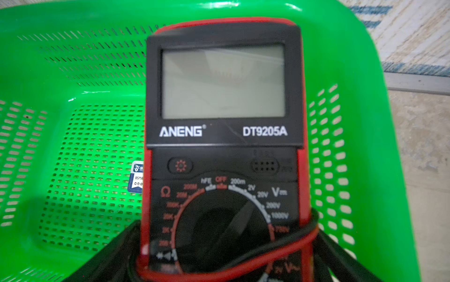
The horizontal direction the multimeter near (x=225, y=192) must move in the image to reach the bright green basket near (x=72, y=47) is left.
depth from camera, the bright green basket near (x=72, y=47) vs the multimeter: farther
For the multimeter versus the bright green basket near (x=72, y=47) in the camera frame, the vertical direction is down.
